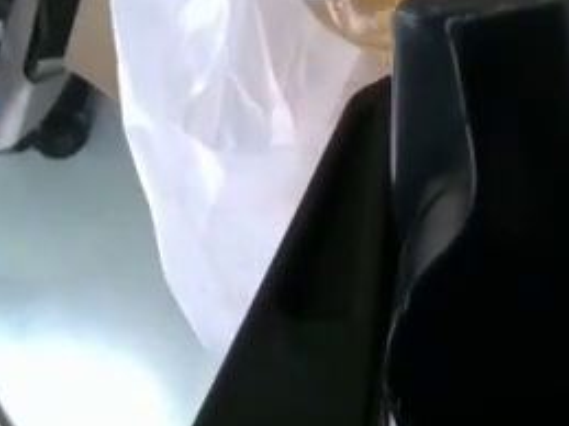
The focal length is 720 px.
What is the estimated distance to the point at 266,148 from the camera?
1.137 ft

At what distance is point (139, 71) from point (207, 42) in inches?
1.21

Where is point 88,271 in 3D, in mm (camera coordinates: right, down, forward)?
(-522, 153, 2185)

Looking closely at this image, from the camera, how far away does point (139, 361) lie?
1988mm

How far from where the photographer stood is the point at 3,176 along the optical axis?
8.504ft

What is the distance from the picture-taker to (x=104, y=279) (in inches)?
83.87

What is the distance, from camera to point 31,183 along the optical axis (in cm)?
245.6

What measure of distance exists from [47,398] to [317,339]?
7.670 ft

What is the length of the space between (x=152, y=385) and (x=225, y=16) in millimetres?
1744

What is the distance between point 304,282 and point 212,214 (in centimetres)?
25.2

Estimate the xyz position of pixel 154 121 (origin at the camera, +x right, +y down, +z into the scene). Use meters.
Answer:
(-0.053, -0.039, 0.319)

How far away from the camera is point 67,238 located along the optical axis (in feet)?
7.484

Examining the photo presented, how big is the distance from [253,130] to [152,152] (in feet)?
0.149

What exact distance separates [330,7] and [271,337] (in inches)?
7.61

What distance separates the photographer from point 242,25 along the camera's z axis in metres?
0.300

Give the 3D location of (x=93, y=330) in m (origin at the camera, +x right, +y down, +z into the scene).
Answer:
(-0.496, 0.309, 2.143)

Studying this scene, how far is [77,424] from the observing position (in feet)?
7.066

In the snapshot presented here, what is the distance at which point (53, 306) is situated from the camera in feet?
7.534
